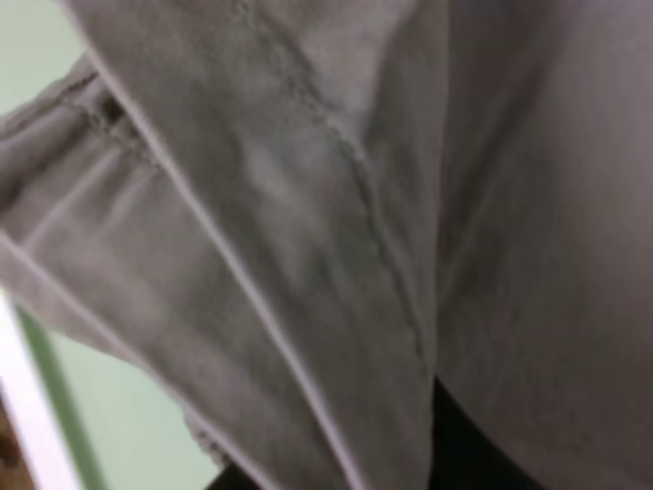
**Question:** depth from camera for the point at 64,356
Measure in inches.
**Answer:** About 12.4in from the camera.

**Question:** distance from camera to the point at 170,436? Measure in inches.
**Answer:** It's about 12.0in away.

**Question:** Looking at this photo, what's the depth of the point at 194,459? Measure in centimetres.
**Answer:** 30.3cm or so.

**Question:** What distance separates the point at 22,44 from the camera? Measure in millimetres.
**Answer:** It's about 293mm away.

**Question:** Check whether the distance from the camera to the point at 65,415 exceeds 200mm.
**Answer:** yes

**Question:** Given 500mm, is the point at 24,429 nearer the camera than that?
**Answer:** yes

